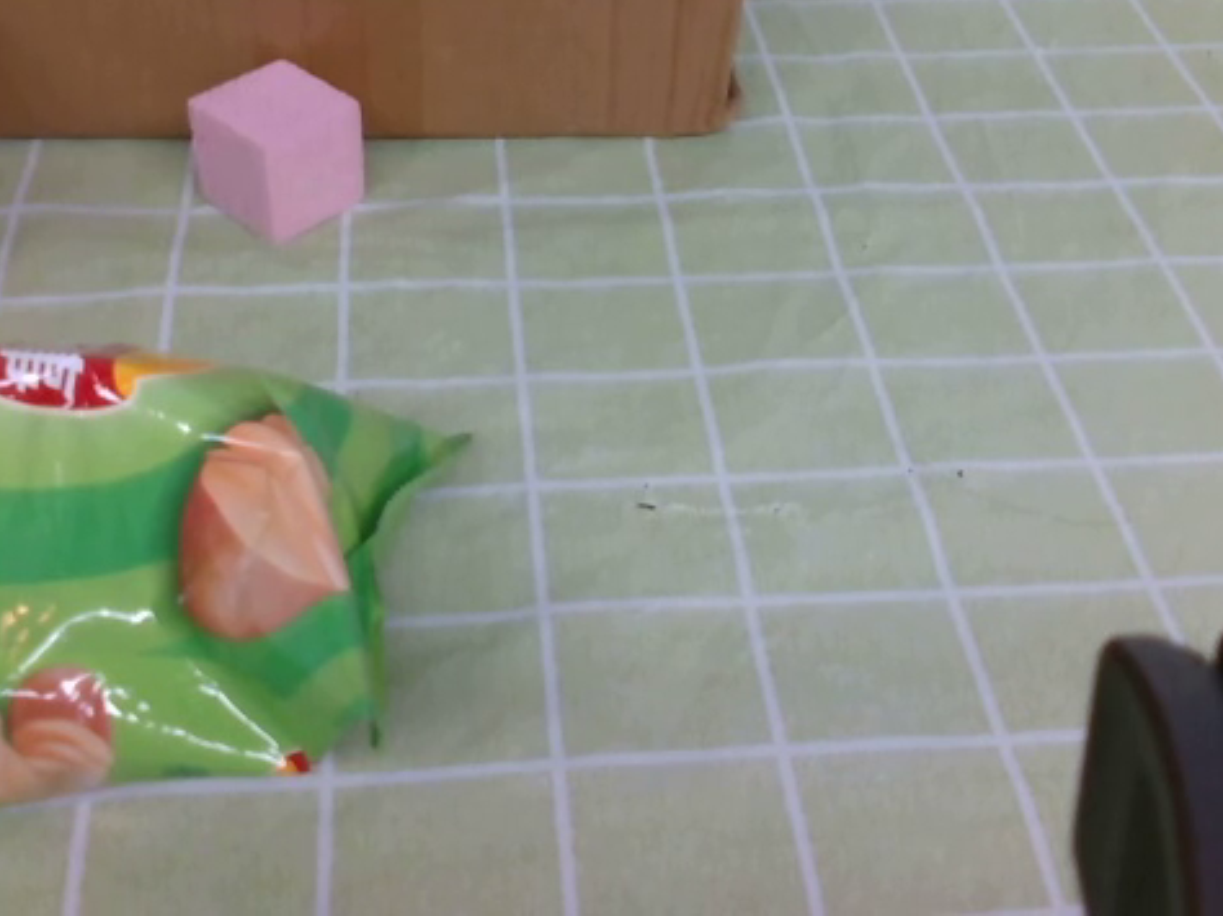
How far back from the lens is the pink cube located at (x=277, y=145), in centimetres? 45.1 cm
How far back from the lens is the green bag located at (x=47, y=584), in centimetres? 30.1 cm
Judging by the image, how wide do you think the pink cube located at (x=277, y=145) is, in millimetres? 55 mm
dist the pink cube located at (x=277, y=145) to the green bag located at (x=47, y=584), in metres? 0.182 m
